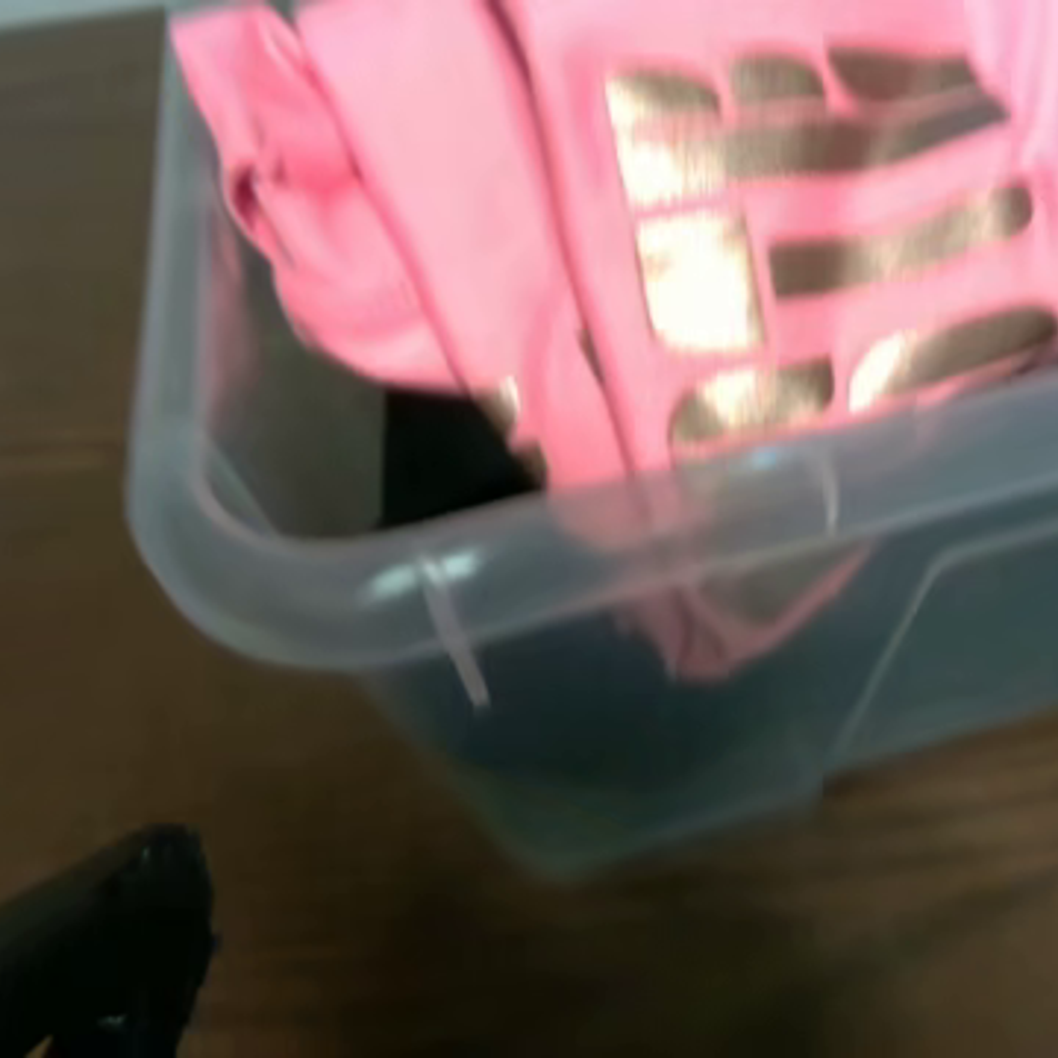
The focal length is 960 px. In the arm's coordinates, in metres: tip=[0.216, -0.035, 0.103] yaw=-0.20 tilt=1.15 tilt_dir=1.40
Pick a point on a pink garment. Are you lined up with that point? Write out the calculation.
Pink garment: pixel (812, 177)
Going straight down, the gripper lands: below the image
Offset right in the image ~ 0.025 m
Offset up in the image ~ 0.091 m
Image right, in the arm's axes = (cos(yaw), sin(yaw)) = (cos(-0.20), sin(-0.20)) = (0.980, -0.199)
Image up, in the arm's axes = (-sin(yaw), cos(yaw)) = (0.199, 0.980)
Move = offset right * image right + offset up * image up = 0.025 * (0.980, -0.199) + 0.091 * (0.199, 0.980) = (0.043, 0.084) m
Target = tip + move = (0.216, -0.035) + (0.043, 0.084) = (0.259, 0.049) m
Length of the move = sqrt(0.043**2 + 0.084**2) = 0.094 m
Lined up (within 0.02 m)? 0.094 >= 0.02, so no
